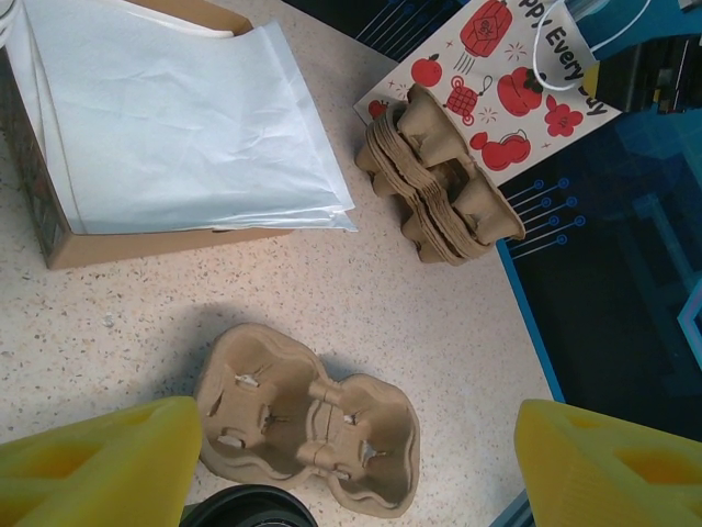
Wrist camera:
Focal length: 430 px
Prompt: Roughly how much farther back than the tray at pixel x=307, y=423 is the point at x=489, y=287 (cm)? A rough figure will do. Tell me briefly.
Response: Depth difference is 38 centimetres.

Prompt: Which one is closer to the lens, the point at x=255, y=444 or the point at x=482, y=467, in this image? Tell me briefly.
Response: The point at x=255, y=444 is closer.

Prompt: Range to the point at x=645, y=98 (cm)? A rough figure will do. Tell me briefly.
Response: 40 centimetres.

Prompt: Report the point-to-point distance between the point at x=507, y=141 and the tray at pixel x=307, y=423. [cm] A rough figure will do. Tell me briefly.
Response: Somewhere around 43 centimetres.

Prompt: Quick one: the point at x=358, y=327 nearer the lens than the point at x=507, y=141?
Response: yes

Prompt: Tell me the distance between the point at x=358, y=327 and the point at x=111, y=138. [cm] A rough figure will do. Tell me briefly.
Response: Just about 28 centimetres.

Prompt: distance from camera to the point at x=111, y=138 (cm)? A rough figure will do. Tell me briefly.
Response: Estimated at 29 centimetres.

Prompt: What distance separates the point at x=645, y=98 from the point at x=482, y=467 (cm)? A rough figure will do. Tell me briefly.
Response: My estimate is 43 centimetres.

